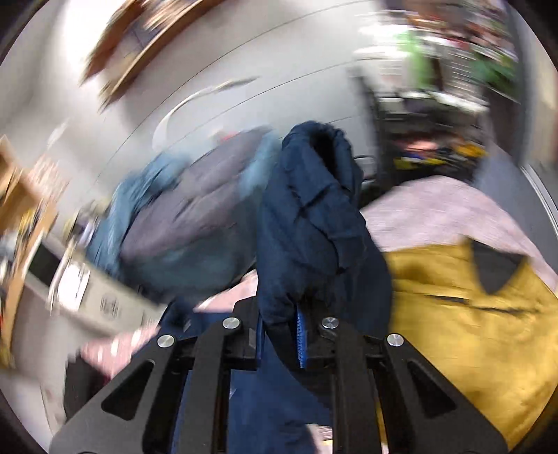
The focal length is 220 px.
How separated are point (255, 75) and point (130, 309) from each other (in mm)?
1605

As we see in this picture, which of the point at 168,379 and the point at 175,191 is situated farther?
the point at 175,191

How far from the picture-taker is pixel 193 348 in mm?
66

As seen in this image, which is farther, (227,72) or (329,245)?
(227,72)

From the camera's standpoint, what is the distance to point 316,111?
0.950 meters

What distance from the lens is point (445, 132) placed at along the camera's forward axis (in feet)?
1.244

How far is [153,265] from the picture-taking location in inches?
43.02

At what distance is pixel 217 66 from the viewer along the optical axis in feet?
2.724

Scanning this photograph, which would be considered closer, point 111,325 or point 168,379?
point 168,379

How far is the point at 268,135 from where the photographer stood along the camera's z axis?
979 mm

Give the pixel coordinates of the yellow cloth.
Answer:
(471, 325)

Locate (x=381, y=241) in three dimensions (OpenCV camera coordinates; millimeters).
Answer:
(178, 24, 336)

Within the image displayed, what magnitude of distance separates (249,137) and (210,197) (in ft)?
1.298

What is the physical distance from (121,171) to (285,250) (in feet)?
7.086

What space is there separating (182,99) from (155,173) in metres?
0.524

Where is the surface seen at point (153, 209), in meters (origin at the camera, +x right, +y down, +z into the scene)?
(-0.793, -0.116, 1.202)

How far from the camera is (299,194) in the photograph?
9.3 centimetres

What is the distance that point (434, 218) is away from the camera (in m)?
0.303

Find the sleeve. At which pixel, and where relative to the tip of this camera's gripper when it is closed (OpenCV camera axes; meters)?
(314, 217), offset (0.014, -0.041, -0.040)
